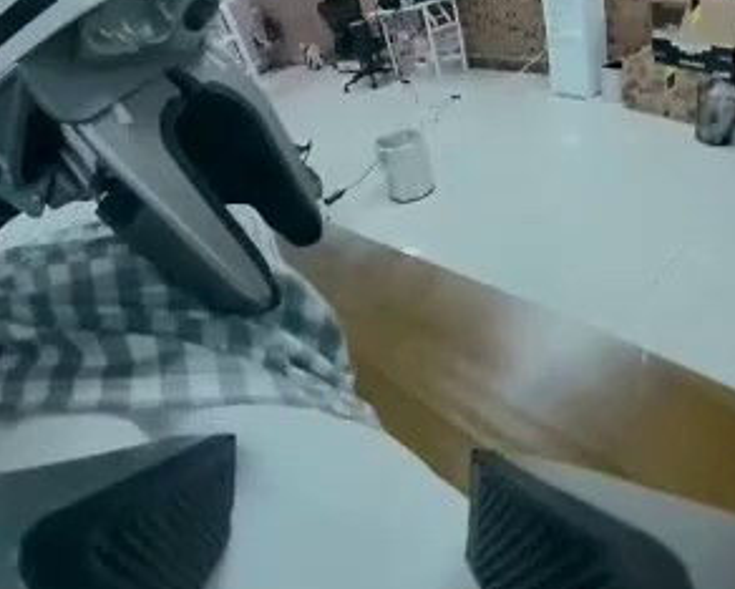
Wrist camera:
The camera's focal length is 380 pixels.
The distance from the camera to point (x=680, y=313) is 1.0 m.
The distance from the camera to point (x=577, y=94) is 2.1 m.
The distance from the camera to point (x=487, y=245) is 1.5 m.
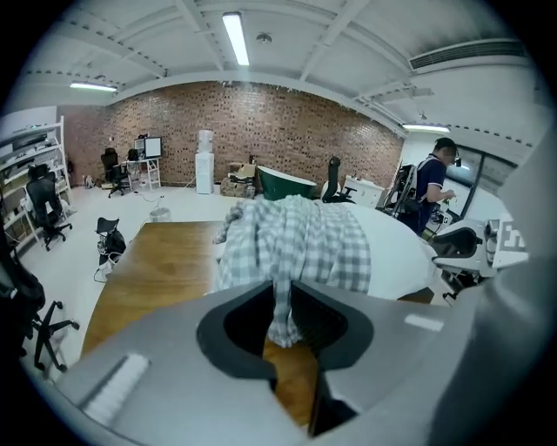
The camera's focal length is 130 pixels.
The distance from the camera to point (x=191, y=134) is 2.2 m.
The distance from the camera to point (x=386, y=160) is 3.4 m.
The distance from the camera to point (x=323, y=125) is 2.7 m.
